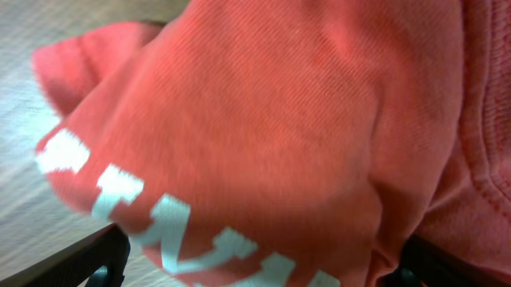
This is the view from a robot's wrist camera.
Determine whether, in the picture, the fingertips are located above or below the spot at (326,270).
above
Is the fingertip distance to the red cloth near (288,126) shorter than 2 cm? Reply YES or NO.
NO
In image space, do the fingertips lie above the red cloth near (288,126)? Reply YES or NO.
NO
